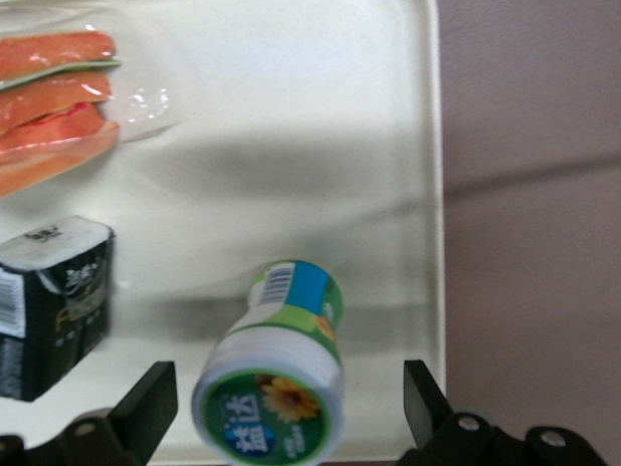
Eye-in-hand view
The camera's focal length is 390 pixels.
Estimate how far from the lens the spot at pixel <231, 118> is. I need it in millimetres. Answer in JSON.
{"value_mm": 181}
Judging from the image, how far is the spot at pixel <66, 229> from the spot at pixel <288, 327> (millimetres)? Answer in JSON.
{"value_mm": 130}
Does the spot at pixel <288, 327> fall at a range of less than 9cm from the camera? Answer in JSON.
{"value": false}
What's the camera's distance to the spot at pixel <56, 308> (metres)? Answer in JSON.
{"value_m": 0.175}
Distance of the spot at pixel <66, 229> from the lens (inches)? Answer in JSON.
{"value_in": 7.6}
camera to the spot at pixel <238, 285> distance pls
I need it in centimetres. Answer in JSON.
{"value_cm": 21.0}
